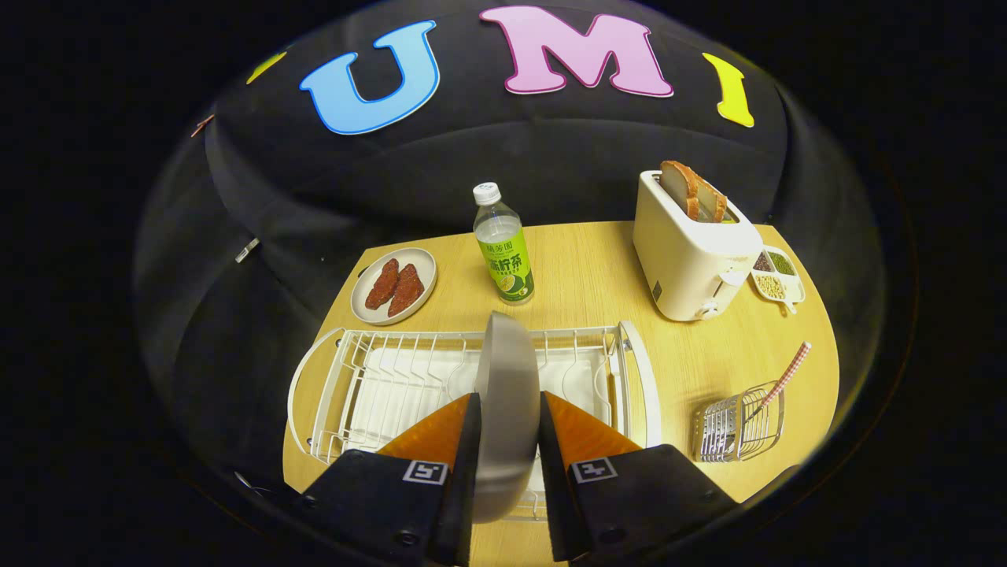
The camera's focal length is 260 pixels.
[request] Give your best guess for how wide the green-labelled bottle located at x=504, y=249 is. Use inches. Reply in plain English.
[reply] Width-wise, the green-labelled bottle located at x=504, y=249 comes in at 2.2 inches.
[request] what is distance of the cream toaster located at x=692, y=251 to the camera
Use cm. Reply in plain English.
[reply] In camera coordinates, the cream toaster located at x=692, y=251 has a depth of 22.7 centimeters.
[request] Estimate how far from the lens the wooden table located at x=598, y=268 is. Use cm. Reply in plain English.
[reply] The distance from the camera to the wooden table located at x=598, y=268 is 42.6 centimeters.
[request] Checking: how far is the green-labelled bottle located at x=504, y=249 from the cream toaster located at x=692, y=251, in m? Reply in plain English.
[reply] The green-labelled bottle located at x=504, y=249 and the cream toaster located at x=692, y=251 sit about 0.223 meters from each other.
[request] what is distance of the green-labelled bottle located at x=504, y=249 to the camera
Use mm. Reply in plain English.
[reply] The green-labelled bottle located at x=504, y=249 appears at a camera distance of 312 millimeters.
